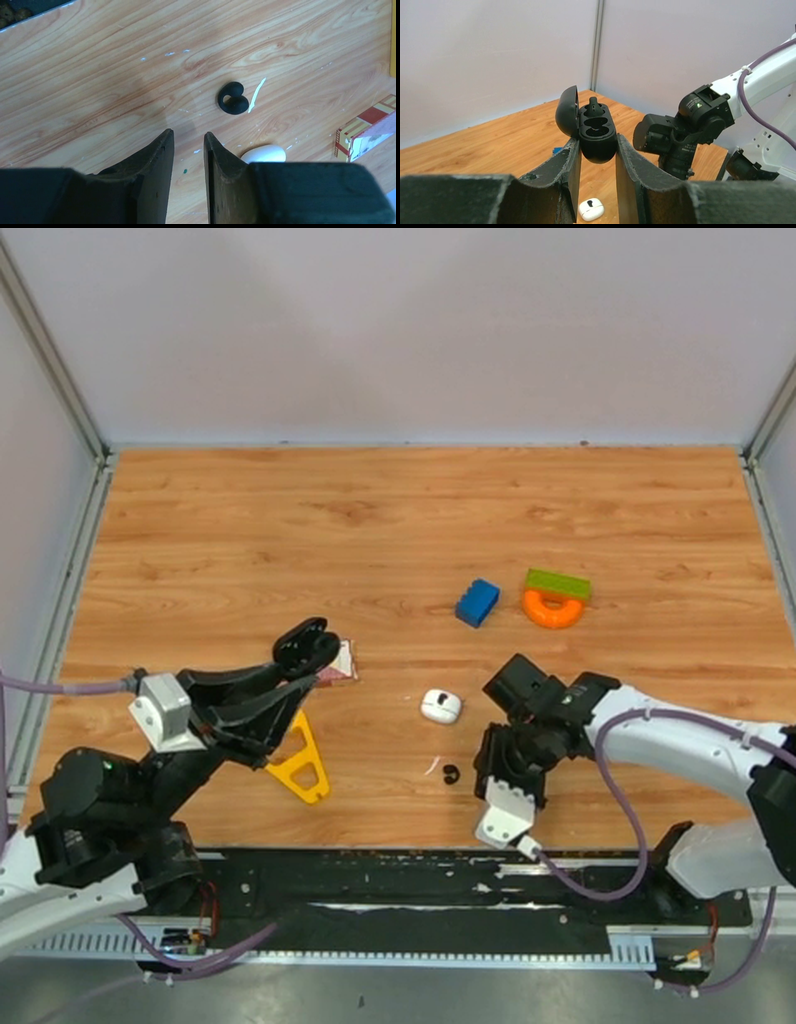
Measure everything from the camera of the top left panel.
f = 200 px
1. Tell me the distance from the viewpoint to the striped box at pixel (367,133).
25.4 centimetres
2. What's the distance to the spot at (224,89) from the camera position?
15.1 centimetres
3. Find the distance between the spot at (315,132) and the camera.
24.4 centimetres
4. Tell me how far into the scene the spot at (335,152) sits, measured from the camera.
29.5 centimetres
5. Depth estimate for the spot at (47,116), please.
11.8 centimetres
